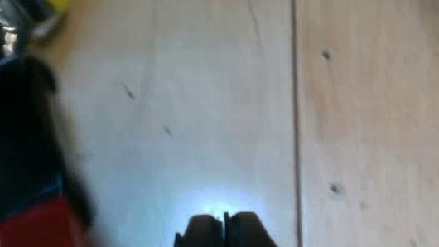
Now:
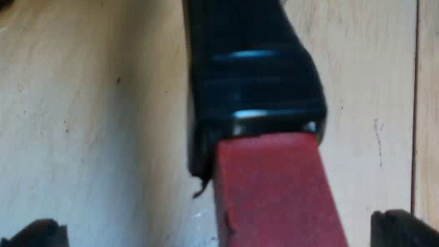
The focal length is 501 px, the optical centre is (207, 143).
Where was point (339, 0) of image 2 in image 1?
out of view
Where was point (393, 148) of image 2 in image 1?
[268, 22]
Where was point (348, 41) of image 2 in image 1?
out of view
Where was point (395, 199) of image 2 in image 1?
[274, 77]
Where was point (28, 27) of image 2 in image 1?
out of view
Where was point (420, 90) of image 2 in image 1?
out of view
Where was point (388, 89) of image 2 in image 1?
out of view
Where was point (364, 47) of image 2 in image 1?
out of view
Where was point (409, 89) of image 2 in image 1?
out of view
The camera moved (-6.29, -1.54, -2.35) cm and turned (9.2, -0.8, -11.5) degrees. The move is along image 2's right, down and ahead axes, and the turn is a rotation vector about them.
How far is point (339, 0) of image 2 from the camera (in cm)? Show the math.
Match in image 1: out of view, so can't triangulate
Depth: about 33.4 cm
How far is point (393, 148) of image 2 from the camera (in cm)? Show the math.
Match in image 1: (268, 22)
Lens distortion: small
Corrected for the turn = (268, 22) rotated by (-9.2, 0.8, 11.5) degrees = (288, 119)
Disparity in x = 288 - 393 = -105 px
Pixels from centre = 288 - 207 = 81 px
Depth = (focal length * move right - pixels from centre * move ahead) / disparity = (501 * (-6.29) - 81 * (-2.35)) / (-105) = (-3151.29 - (-190.35)) / (-105) = -2960.94 / (-105) = 28.2 cm
